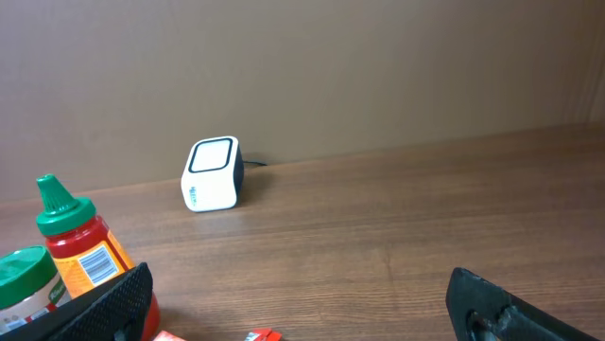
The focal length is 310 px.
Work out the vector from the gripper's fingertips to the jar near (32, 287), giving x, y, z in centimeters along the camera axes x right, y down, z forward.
(-25.4, 7.7, 19.5)
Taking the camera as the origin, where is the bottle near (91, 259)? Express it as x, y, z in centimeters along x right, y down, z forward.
(-17.5, 7.5, 25.5)
